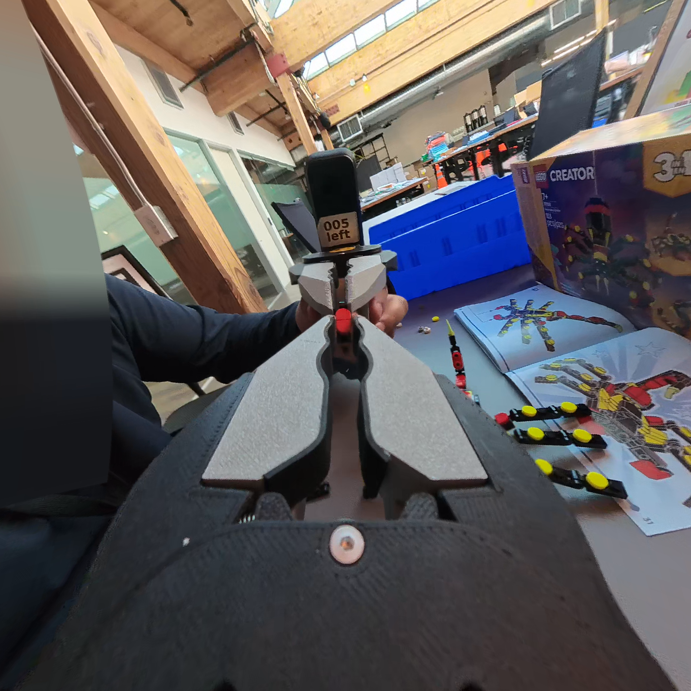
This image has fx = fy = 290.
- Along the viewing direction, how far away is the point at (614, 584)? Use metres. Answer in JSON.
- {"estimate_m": 0.123}
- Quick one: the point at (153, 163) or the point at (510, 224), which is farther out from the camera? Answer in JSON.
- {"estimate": "point at (153, 163)"}
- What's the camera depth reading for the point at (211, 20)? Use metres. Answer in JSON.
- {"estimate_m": 3.689}
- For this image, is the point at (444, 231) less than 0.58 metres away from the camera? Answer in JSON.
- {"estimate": true}
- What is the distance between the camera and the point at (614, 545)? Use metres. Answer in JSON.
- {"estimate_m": 0.133}
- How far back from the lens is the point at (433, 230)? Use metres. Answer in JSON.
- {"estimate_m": 0.394}
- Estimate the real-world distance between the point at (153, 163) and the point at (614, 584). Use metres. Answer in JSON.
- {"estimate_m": 1.274}
